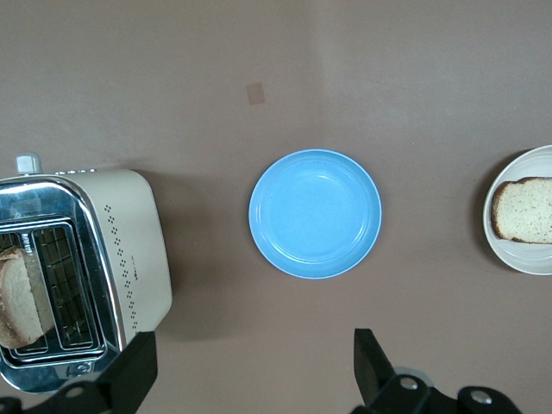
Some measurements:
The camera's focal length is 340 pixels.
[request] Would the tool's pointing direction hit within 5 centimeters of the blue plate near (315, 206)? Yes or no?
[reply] No.
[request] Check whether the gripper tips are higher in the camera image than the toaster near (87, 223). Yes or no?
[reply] No.
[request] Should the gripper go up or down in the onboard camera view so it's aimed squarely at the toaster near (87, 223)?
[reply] Up.
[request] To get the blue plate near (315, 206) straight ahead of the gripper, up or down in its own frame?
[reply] Up.
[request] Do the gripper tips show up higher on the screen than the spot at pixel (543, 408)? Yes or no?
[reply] Yes.
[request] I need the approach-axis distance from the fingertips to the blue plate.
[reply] 35.4 centimeters.
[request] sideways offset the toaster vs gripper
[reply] 19.1 centimeters left.
